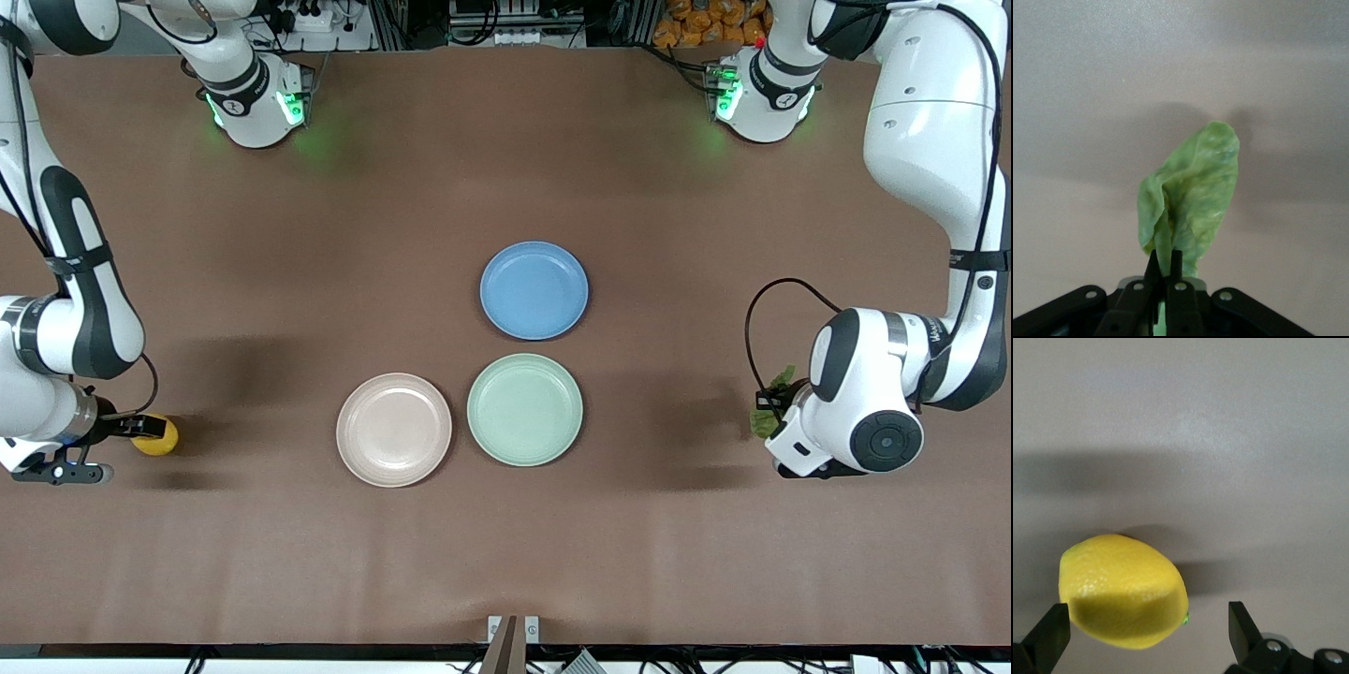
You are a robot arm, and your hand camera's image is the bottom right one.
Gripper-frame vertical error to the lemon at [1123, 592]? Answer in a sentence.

In the gripper frame, the vertical correction needed to align with the lemon at [1123, 592] is 1.4 centimetres up.

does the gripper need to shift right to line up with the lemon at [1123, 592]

No

